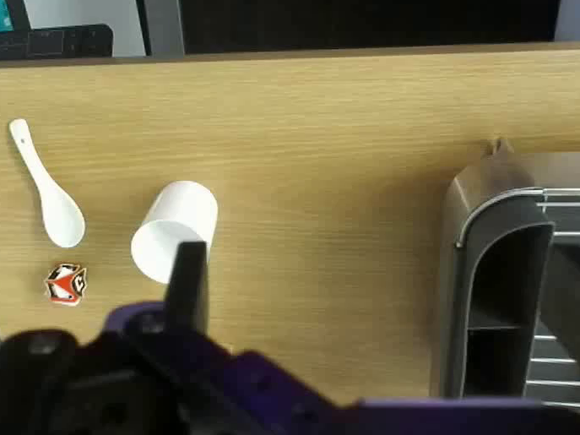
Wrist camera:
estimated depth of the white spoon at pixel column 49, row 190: 24.6 in.
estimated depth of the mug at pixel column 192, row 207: 22.9 in.
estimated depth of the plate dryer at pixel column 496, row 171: 20.2 in.
